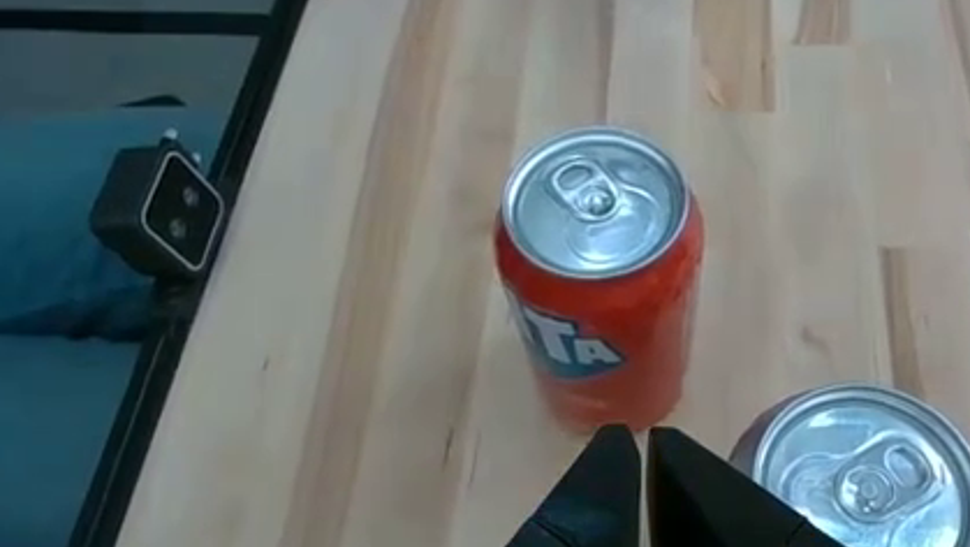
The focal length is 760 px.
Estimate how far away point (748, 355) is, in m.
0.33
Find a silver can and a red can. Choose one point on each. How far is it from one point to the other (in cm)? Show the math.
Silver can: at (864, 483), depth ≈ 17.6 cm
Red can: at (593, 307), depth ≈ 21.5 cm
Offset across the image ≈ 7.6 cm
Depth offset = 21.5 - 17.6 = 3.9 cm
Total distance = √(offset across the image² + depth offset²) = √(7.6² + 3.9²) = 8.5 cm
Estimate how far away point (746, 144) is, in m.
0.38
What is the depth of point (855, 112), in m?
0.38
